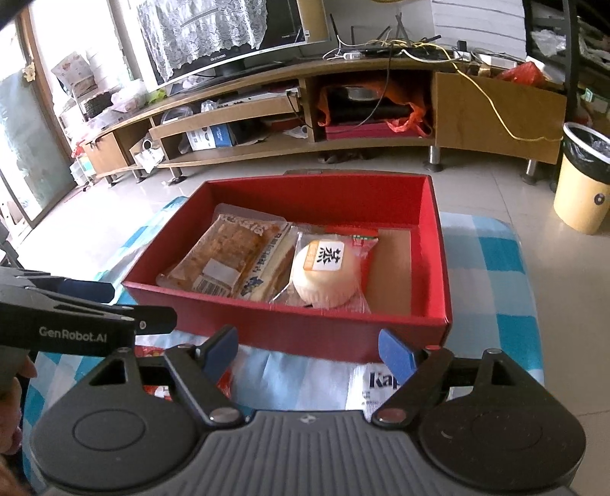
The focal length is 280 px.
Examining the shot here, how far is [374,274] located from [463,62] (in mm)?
748

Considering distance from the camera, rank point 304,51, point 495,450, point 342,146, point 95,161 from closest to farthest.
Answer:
point 495,450 → point 342,146 → point 304,51 → point 95,161

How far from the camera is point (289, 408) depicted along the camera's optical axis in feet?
0.665

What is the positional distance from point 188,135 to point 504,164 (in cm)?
129.4

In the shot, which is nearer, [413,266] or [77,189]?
[413,266]

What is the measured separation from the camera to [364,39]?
838 mm

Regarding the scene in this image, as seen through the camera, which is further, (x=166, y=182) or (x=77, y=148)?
(x=77, y=148)

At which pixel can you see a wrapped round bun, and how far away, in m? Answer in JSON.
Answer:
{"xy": [327, 275], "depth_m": 0.220}

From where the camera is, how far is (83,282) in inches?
6.90

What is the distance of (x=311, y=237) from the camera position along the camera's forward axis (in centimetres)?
25.6

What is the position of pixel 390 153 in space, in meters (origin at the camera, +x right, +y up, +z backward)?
(0.314, 0.423, -0.992)

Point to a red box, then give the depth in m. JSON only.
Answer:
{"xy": [289, 336], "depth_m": 0.208}

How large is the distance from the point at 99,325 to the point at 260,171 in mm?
1057

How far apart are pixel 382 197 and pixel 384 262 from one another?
0.244ft

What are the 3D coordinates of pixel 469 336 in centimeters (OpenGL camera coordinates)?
(13.8, -6.1, -21.1)

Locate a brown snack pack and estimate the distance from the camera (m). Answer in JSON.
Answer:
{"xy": [225, 255], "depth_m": 0.276}

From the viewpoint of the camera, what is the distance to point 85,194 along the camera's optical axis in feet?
5.486

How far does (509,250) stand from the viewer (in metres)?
0.266

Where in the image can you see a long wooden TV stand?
[305, 114]

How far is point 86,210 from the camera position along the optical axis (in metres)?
1.419

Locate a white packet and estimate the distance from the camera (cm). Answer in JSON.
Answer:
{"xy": [376, 385], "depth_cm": 18.8}

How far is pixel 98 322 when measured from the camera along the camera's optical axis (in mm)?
97
